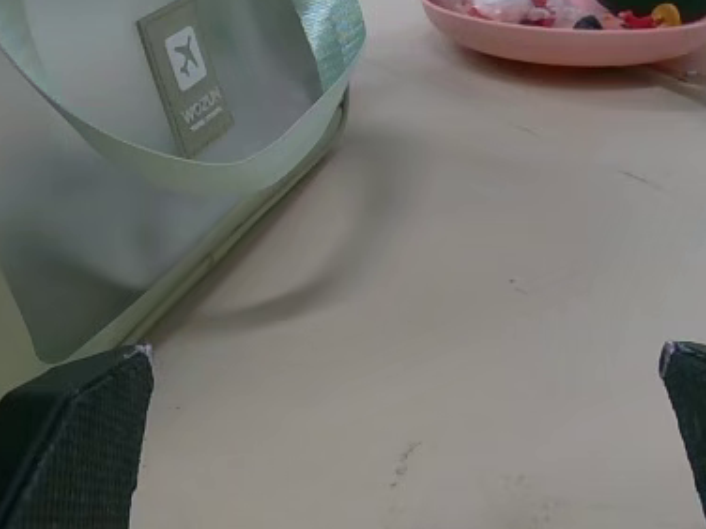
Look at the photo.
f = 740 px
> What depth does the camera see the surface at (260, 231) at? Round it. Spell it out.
thirty-one centimetres
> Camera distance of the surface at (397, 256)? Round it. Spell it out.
thirty centimetres
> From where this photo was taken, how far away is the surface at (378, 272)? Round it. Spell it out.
twenty-nine centimetres
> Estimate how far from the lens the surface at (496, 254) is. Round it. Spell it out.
thirty centimetres
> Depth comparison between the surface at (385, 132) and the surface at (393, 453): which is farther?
the surface at (385, 132)
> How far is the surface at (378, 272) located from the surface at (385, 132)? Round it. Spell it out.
twelve centimetres
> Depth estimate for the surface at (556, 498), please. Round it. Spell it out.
twenty centimetres
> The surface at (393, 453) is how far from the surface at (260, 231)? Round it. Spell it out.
thirteen centimetres
